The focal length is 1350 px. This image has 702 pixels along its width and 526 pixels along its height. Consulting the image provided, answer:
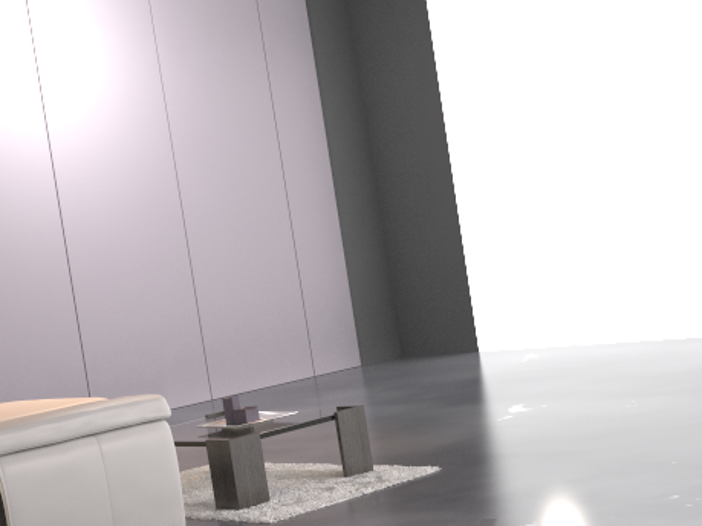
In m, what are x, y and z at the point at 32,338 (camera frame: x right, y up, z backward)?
(-2.10, -0.50, -8.90)

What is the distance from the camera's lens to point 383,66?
1093 centimetres

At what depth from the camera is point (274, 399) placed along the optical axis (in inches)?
361

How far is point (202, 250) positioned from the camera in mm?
9893

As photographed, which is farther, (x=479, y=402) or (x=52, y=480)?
(x=479, y=402)

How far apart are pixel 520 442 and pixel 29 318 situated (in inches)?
168

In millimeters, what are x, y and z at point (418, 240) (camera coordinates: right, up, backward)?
(538, 176, -10868)

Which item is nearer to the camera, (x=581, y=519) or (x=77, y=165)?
(x=581, y=519)

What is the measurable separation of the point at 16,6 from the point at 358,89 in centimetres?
310

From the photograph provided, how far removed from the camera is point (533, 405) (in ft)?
22.5

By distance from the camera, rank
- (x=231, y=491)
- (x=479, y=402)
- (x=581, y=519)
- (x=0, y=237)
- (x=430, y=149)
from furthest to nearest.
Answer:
(x=430, y=149)
(x=0, y=237)
(x=479, y=402)
(x=231, y=491)
(x=581, y=519)

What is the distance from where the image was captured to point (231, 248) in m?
10.1

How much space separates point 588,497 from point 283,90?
6639 millimetres

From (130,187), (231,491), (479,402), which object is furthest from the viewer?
(130,187)

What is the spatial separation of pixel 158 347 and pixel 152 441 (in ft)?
16.8

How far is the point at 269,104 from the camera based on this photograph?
10458mm

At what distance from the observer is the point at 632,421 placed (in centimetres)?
586

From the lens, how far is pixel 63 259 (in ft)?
29.9

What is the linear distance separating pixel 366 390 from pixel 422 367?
1.11 meters

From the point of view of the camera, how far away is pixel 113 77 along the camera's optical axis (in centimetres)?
953

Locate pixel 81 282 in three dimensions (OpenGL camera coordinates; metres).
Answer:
(-1.83, -0.13, -9.19)

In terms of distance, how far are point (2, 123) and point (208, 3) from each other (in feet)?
6.63
